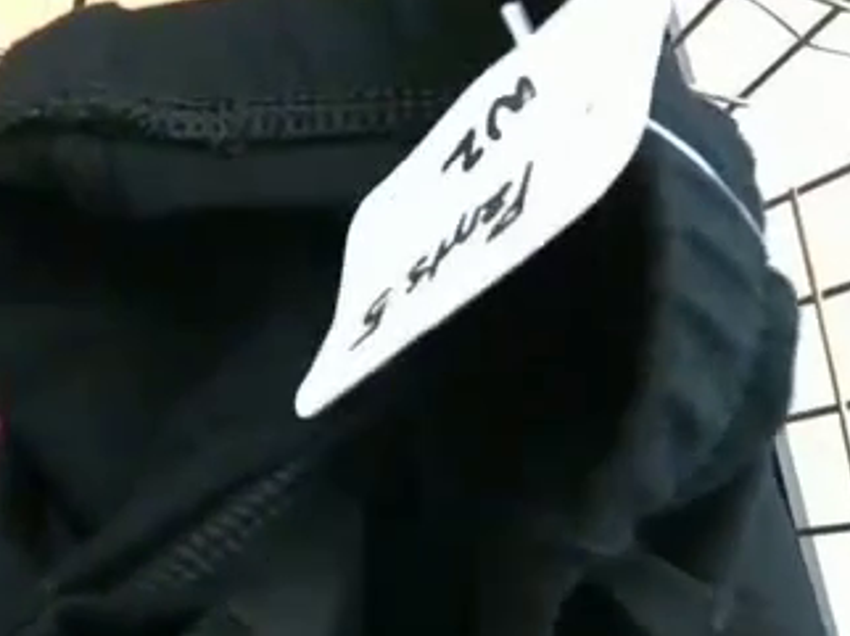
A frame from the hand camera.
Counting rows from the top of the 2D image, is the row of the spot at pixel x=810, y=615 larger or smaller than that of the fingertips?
larger
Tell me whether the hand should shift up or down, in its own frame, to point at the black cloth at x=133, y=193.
up
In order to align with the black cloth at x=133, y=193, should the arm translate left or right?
left
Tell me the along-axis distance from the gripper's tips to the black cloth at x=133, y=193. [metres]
0.024
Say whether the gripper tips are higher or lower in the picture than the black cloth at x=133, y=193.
lower
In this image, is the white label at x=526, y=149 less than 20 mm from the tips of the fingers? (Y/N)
N
